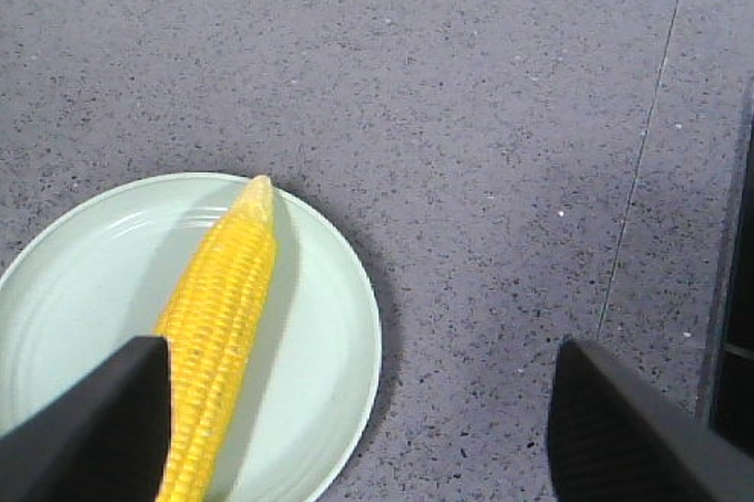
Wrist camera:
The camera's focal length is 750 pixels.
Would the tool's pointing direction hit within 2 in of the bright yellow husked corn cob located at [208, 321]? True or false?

false

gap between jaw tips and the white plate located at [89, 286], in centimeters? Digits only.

31.0

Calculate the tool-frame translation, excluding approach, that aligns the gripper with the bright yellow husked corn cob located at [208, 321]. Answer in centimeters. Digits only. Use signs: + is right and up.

[-7.1, -10.1]

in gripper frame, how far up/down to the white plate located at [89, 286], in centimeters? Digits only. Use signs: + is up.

-10.9

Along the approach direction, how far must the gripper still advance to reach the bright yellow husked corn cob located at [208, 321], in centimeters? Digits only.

20.0

